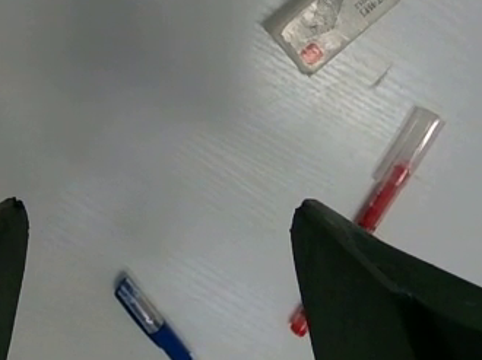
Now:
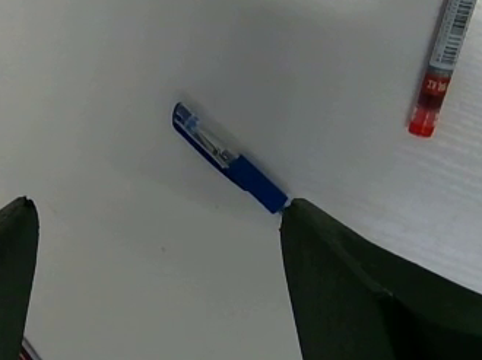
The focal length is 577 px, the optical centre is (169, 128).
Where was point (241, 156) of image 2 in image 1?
[164, 326]
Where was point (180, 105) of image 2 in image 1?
[125, 281]
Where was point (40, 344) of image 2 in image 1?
out of view
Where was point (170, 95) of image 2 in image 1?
[116, 269]
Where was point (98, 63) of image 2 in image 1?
[58, 231]
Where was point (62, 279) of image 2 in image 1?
out of view
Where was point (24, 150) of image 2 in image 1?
out of view
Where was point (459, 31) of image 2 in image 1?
hidden
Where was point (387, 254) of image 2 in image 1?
on the gripper
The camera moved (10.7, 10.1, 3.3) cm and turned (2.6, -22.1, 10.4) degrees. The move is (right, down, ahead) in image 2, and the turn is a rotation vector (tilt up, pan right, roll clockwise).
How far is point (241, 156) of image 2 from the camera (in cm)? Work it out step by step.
In image 1: (164, 326)
Lens distortion: small
Corrected for the turn = (164, 326) rotated by (-2.6, 22.1, -10.4) degrees = (443, 351)
Parallax in x = 443 - 241 = 202 px
Pixels from centre = 443 - 169 = 274 px
Depth = (focal length × move right - pixels from centre × move ahead) / parallax = (577 × 10.7 - 274 × 3.3) / 202 = (6173.9 - 904.2) / 202 = 5269.7 / 202 = 26.1 cm
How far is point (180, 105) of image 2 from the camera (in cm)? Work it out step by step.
In image 1: (125, 281)
Lens distortion: small
Corrected for the turn = (125, 281) rotated by (-2.6, 22.1, -10.4) degrees = (387, 304)
Parallax in x = 387 - 180 = 207 px
Pixels from centre = 387 - 169 = 218 px
Depth = (focal length × move right - pixels from centre × move ahead) / parallax = (577 × 10.7 - 218 × 3.3) / 207 = (6173.9 - 719.4) / 207 = 5454.5 / 207 = 26.4 cm
